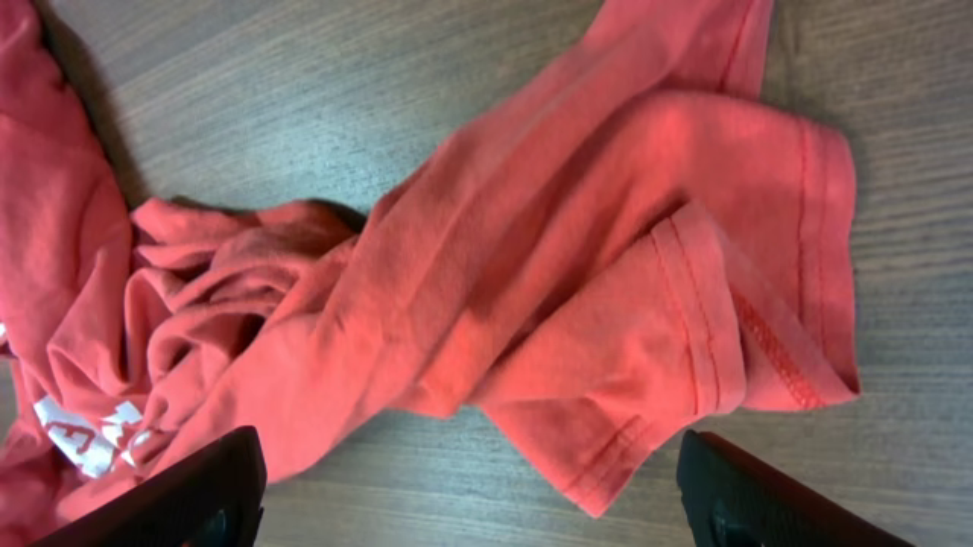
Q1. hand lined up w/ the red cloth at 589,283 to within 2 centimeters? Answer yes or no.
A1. no

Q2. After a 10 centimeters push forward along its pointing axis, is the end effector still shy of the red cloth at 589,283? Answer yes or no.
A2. no

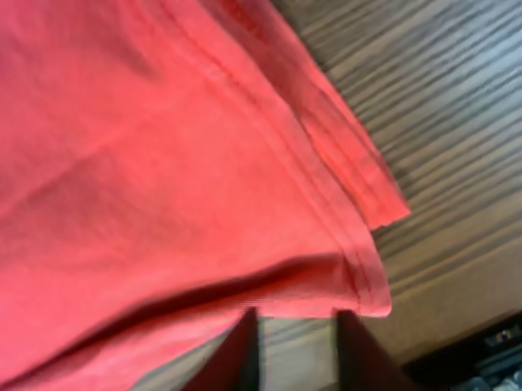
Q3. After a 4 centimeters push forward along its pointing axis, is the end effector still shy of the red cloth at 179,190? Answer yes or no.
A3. yes

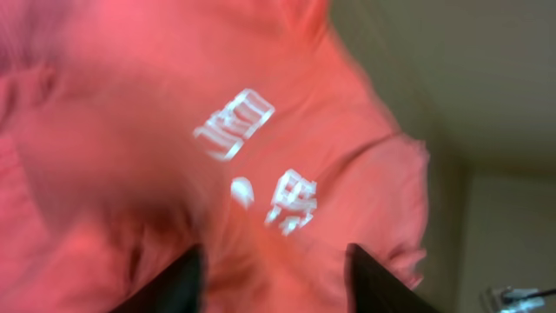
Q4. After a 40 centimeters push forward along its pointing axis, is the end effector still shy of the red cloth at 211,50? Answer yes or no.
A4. no

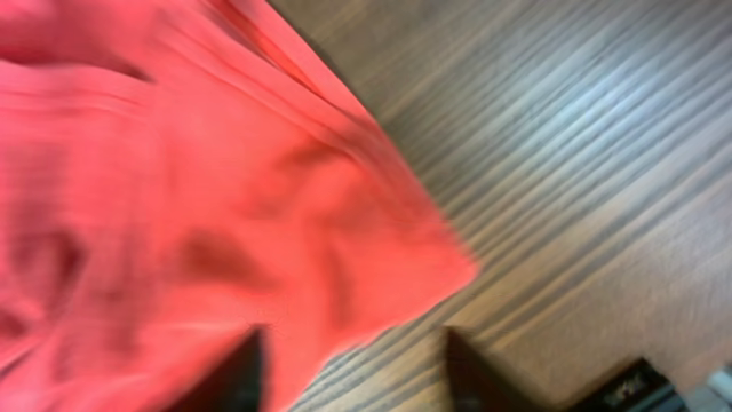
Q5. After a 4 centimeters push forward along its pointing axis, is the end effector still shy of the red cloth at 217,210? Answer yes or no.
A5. yes

